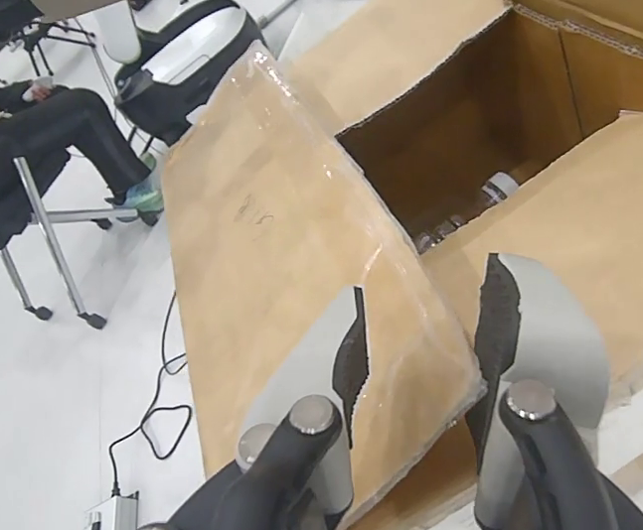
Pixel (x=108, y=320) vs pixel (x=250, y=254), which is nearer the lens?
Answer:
pixel (x=250, y=254)
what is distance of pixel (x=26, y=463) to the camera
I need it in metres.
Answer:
roughly 1.76 meters
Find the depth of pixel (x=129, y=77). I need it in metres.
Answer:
roughly 2.23 meters
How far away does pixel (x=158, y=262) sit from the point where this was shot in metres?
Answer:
roughly 1.96 meters
